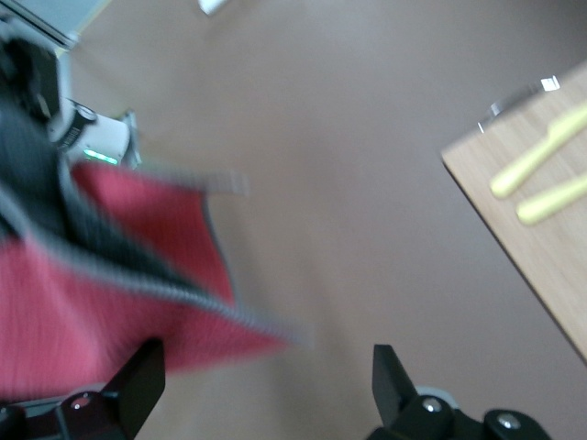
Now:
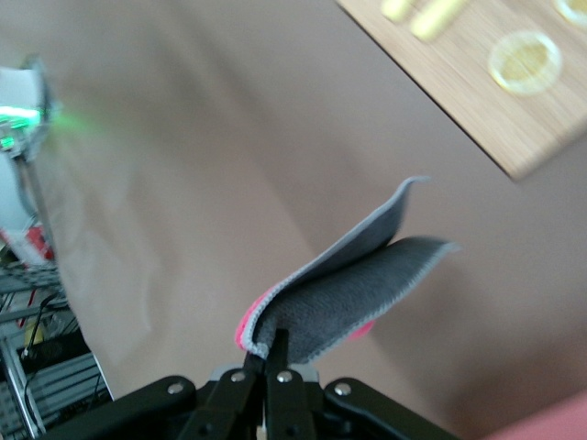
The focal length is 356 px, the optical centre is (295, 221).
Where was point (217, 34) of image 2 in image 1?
[317, 150]
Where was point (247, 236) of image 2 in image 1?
[296, 350]
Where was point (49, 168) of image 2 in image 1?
hidden
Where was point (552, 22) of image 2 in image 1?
out of view
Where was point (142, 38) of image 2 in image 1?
[241, 129]
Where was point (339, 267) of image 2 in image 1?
moved
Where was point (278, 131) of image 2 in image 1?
[356, 257]
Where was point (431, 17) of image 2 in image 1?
[536, 205]
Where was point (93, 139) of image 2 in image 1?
hidden
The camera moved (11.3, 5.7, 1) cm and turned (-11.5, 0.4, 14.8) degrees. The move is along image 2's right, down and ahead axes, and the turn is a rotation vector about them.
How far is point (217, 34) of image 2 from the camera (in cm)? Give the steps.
In image 1: (317, 150)
Lens distortion: small
Without the rotation = (317, 150) rotated by (11.5, -0.4, -14.8) degrees = (286, 69)
Disparity in x = 286 - 217 = 69 px
Pixels from centre = 286 - 295 = -9 px
Depth = (focal length * move right - pixels from centre * move ahead) / disparity = (356 * 11.3 - (-9) * 1) / 69 = (4022.8 - (-9)) / 69 = 4031.8 / 69 = 58.4 cm
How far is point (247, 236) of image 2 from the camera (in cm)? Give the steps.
In image 1: (296, 350)
Lens distortion: small
Without the rotation = (296, 350) rotated by (11.5, -0.4, -14.8) degrees = (316, 270)
Disparity in x = 316 - 247 = 69 px
Pixels from centre = 316 - 295 = 21 px
Depth = (focal length * move right - pixels from centre * move ahead) / disparity = (356 * 11.3 - 21 * 1) / 69 = (4022.8 - 21) / 69 = 4001.8 / 69 = 58.0 cm
